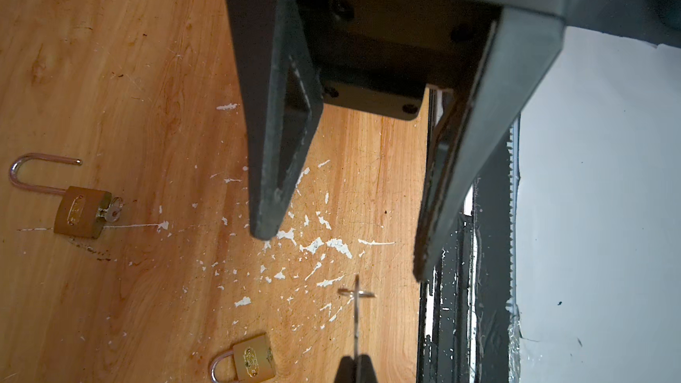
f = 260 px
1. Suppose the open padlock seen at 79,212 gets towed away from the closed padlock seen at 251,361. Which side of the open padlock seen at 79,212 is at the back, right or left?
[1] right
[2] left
1
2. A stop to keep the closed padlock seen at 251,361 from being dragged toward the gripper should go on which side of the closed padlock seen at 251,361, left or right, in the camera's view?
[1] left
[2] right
2
